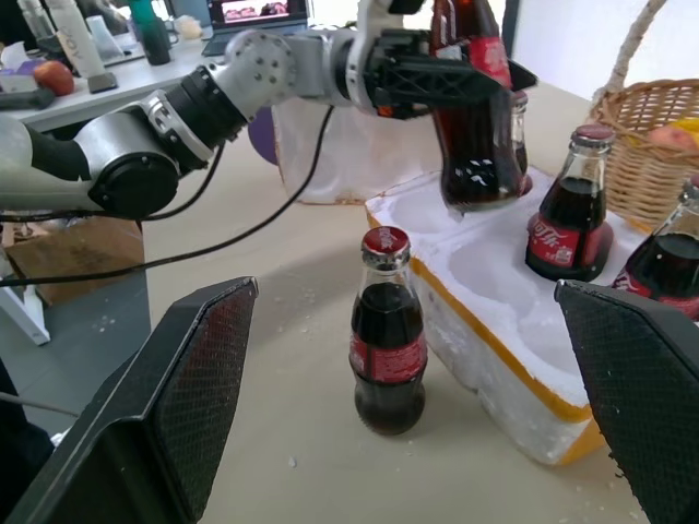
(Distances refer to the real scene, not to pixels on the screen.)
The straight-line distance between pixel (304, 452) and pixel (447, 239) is 21 centimetres.
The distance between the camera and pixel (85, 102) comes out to 112 centimetres.
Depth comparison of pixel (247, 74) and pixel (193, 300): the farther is pixel (247, 74).
